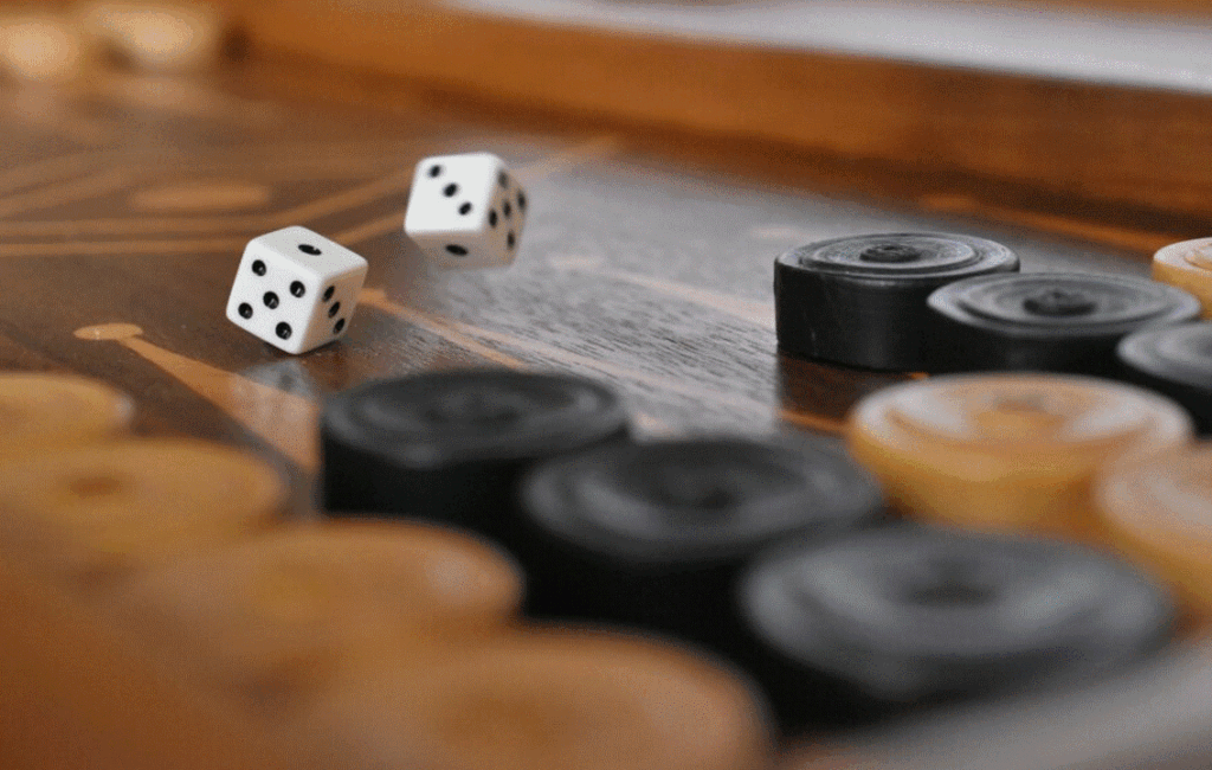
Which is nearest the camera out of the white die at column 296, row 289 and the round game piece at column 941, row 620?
round game piece
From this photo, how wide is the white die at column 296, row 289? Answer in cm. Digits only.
1.4
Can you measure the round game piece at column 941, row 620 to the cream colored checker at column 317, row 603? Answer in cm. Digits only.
4.2
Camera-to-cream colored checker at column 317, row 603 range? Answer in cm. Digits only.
17.2
